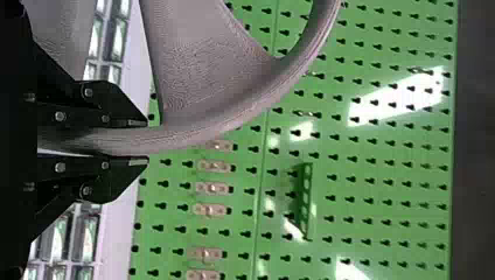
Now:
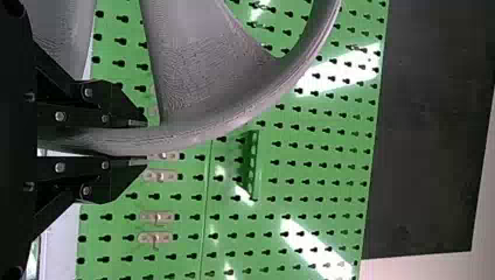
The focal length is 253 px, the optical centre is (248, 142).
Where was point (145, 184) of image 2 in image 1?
[193, 218]
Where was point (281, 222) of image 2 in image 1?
[340, 267]
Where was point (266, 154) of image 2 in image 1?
[321, 189]
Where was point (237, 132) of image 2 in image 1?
[287, 163]
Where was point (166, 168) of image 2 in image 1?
[214, 202]
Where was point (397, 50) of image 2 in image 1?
[472, 70]
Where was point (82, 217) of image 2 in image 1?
[133, 249]
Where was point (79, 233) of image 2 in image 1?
[130, 266]
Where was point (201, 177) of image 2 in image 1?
[250, 213]
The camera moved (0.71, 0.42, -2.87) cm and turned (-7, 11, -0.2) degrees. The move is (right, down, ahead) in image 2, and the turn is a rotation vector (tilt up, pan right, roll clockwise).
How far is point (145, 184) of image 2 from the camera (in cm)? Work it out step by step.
In image 1: (193, 218)
Lens distortion: small
Without the rotation = (193, 218) rotated by (7, -11, 0.2) degrees = (141, 189)
Parallax in y = 189 - 184 = 5 px, too small to triangulate
Depth ≈ 58.6 cm
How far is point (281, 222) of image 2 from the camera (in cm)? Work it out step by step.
In image 1: (340, 267)
Lens distortion: small
Without the rotation = (340, 267) rotated by (7, -11, 0.2) degrees = (285, 226)
Parallax in x = 285 - 281 = 4 px, too small to triangulate
Depth ≈ 69.1 cm
